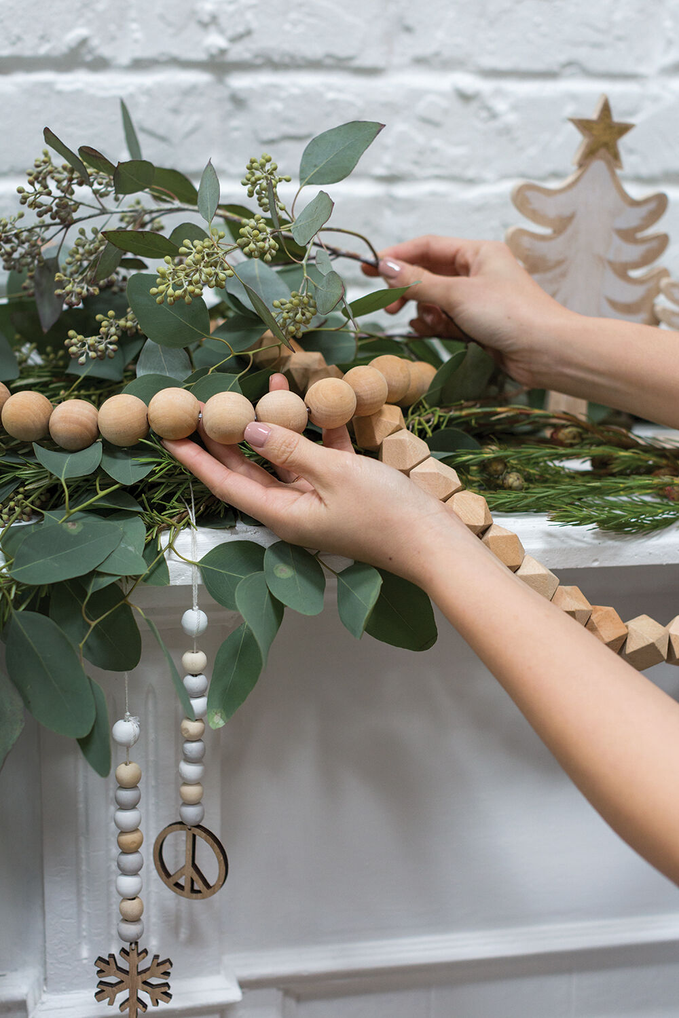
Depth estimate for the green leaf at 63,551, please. roughly 485 millimetres
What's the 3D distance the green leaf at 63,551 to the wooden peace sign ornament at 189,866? roughly 208 millimetres
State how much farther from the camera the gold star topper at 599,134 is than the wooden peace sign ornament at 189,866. roughly 161 millimetres
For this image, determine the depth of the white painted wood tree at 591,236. roughly 732 millimetres
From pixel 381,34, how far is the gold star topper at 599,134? roughly 207 millimetres
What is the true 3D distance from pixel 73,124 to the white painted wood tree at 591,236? roughly 430 millimetres
